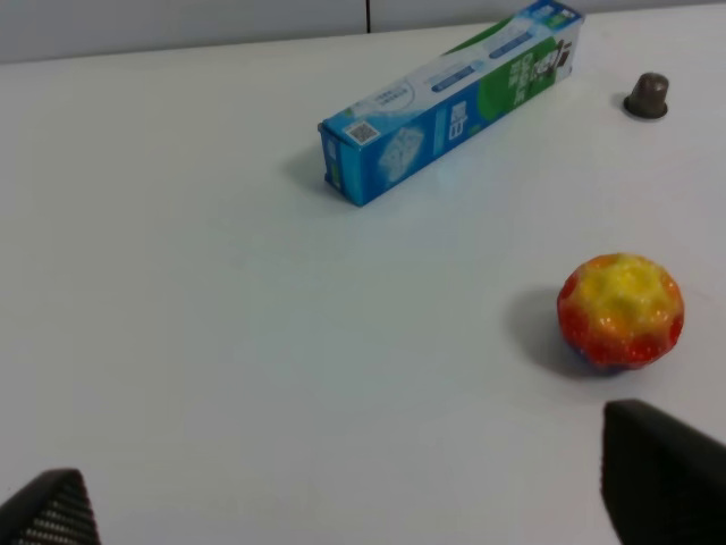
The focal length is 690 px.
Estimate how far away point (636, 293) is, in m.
0.38
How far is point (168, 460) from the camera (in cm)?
38.4
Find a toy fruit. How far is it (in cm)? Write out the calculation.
Position in the image: (622, 309)
Opposite edges: (621, 253), (621, 367)
Size in the image = 367 - 253 = 114 px
True size ≈ 6.4 cm
Distance = focal length · true size / size in the image = 690 · 6.4 / 114 = 38.7 cm
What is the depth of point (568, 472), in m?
0.38
